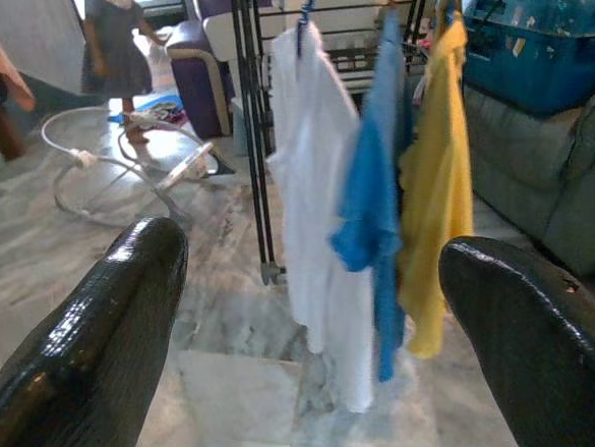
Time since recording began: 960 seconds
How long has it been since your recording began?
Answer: It has been 960 seconds since the recording began.
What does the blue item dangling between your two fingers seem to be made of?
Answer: Soft fabric
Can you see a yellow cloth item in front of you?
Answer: Yes, there is a yellow cloth item in view.
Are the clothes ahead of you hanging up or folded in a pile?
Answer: They are hanging up.
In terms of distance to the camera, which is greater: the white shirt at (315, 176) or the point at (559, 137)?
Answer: point at (559, 137)
